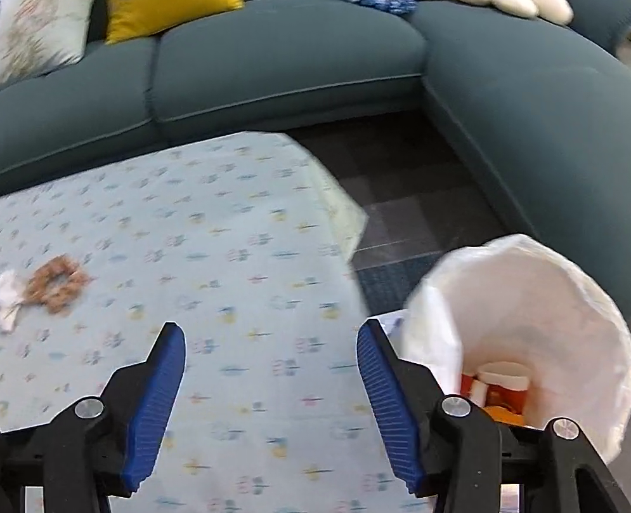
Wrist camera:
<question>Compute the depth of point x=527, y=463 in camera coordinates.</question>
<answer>7.1 cm</answer>
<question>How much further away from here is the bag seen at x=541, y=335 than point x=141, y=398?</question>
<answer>34.5 cm</answer>
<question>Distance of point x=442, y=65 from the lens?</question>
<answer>83.1 cm</answer>
